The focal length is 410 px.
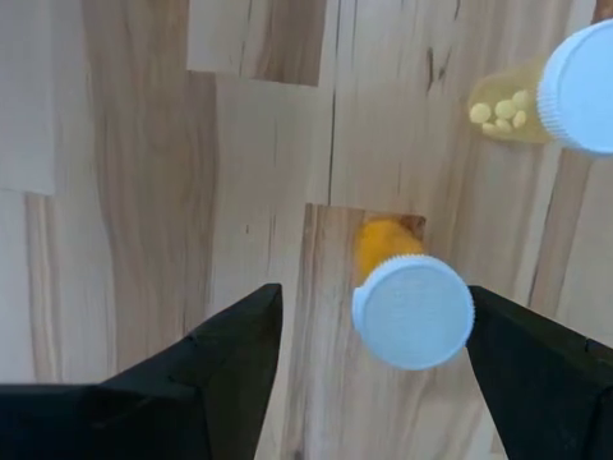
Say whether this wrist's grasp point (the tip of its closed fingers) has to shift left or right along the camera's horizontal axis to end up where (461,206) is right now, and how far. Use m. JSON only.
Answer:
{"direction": "right", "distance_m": 0.035}

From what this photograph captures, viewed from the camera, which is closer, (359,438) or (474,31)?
(474,31)

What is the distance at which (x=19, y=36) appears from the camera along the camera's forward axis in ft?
0.450

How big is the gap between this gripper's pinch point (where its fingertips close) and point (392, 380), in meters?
0.062

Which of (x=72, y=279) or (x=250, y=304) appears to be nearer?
(x=250, y=304)

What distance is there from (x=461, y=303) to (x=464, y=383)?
3.41 inches

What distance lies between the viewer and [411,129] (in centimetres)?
13.6

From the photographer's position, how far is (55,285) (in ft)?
0.507

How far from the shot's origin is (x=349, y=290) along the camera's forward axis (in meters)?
0.149

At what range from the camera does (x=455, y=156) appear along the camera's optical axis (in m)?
0.137

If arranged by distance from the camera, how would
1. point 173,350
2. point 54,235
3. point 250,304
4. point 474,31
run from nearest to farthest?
point 173,350
point 250,304
point 474,31
point 54,235

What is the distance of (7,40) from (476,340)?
0.165m

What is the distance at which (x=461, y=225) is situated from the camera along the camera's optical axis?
14.2cm

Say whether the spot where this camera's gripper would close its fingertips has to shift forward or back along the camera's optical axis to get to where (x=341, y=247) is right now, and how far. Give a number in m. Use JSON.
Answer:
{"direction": "forward", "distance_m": 0.038}

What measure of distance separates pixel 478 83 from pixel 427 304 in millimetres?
84

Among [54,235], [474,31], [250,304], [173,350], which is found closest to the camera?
[173,350]

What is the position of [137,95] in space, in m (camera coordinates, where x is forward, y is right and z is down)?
(0.139, -0.054, -0.044)

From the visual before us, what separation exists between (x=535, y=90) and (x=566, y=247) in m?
0.081

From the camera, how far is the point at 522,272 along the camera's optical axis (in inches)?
5.67

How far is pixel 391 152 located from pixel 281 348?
8.1 centimetres

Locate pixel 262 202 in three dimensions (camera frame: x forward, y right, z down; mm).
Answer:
(144, -15, -9)

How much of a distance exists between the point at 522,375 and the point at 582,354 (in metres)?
0.013

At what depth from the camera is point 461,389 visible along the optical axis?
155 mm

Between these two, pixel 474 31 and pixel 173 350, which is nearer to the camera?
pixel 173 350

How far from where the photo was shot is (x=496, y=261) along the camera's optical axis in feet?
0.472

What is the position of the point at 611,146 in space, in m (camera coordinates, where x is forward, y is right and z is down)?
(0.076, 0.060, -0.016)

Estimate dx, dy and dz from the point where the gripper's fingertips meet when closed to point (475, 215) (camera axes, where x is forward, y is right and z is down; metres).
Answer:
(0.033, 0.040, -0.025)
